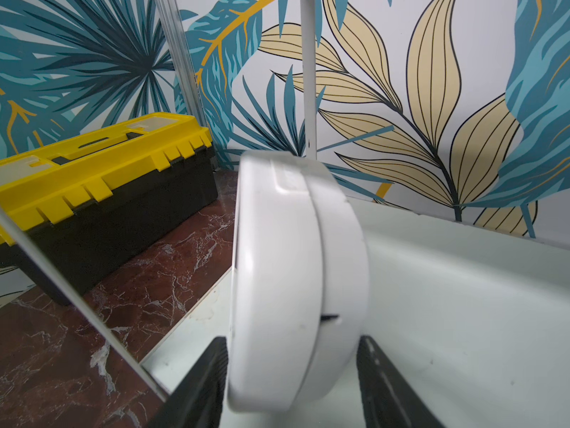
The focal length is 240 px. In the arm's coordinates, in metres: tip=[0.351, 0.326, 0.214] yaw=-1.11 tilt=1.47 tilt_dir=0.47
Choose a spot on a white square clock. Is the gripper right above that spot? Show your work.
White square clock: at (298, 266)
Where the gripper would land: (292, 348)
Error right in the picture ≈ 0.004 m
Error up in the picture ≈ -0.002 m
Picture right, in the arm's axes = (cos(yaw), sin(yaw)) = (cos(-1.11), sin(-1.11)) = (0.445, -0.896)
Picture up, in the arm's axes = (-sin(yaw), cos(yaw)) = (0.896, 0.445)
Move = error right × picture right + error up × picture up = 0.004 × (0.445, -0.896) + (-0.002) × (0.896, 0.445) = (0.000, -0.004) m
New position = tip + move = (0.351, 0.326) + (0.000, -0.004) = (0.351, 0.322) m
Length of the move = √(0.000² + (-0.004)²) = 0.004 m
Lined up (within 0.02 m)? 0.004 < 0.02, so yes
